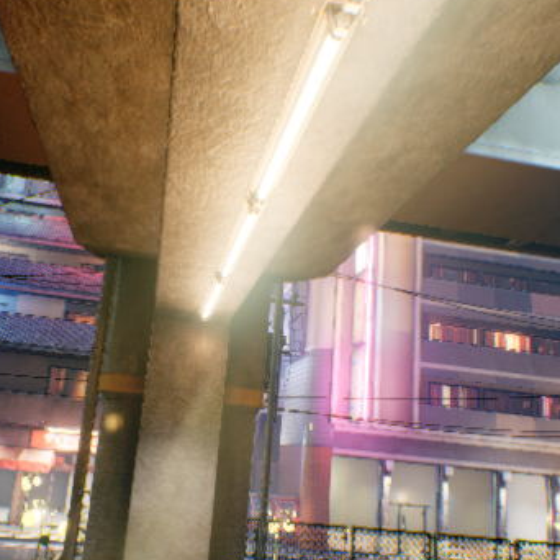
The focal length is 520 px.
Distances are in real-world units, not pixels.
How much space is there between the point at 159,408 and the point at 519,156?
274 inches

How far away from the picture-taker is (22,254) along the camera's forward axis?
27.1m

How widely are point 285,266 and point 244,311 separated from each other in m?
2.11

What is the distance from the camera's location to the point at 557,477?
2584cm

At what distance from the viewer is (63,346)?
2126 cm

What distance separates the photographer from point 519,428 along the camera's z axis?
25.9 metres

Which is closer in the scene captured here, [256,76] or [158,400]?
[256,76]

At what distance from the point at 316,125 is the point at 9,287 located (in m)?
22.9

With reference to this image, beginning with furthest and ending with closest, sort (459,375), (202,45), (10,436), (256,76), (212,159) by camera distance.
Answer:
(459,375) → (10,436) → (212,159) → (256,76) → (202,45)

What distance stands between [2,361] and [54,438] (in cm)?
415

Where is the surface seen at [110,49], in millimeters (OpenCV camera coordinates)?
(-1446, -1907, 4533)

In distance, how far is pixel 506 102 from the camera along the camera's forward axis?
199 inches

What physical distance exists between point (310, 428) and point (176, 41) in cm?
2207

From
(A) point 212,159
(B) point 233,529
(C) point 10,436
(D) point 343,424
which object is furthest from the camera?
(D) point 343,424

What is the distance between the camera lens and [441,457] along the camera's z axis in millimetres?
24726

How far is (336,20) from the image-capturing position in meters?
3.27

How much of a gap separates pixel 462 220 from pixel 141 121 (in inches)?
225

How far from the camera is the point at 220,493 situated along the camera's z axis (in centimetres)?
963

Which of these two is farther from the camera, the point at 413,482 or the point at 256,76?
the point at 413,482

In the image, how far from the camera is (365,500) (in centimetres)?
3059

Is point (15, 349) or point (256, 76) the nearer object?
point (256, 76)

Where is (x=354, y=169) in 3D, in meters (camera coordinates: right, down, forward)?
(0.79, -1.19, 6.15)

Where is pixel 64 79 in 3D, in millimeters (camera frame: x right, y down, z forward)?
(-1999, -1820, 4878)
